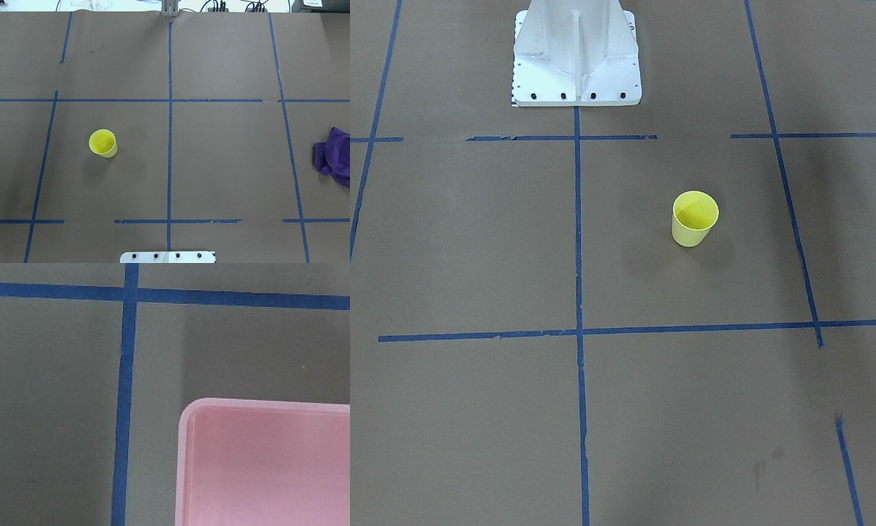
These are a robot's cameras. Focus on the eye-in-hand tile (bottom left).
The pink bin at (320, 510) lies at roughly 34.9 centimetres from the camera.
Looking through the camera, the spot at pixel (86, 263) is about 34.8 centimetres away.
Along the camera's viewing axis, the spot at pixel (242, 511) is 35.0 centimetres out.
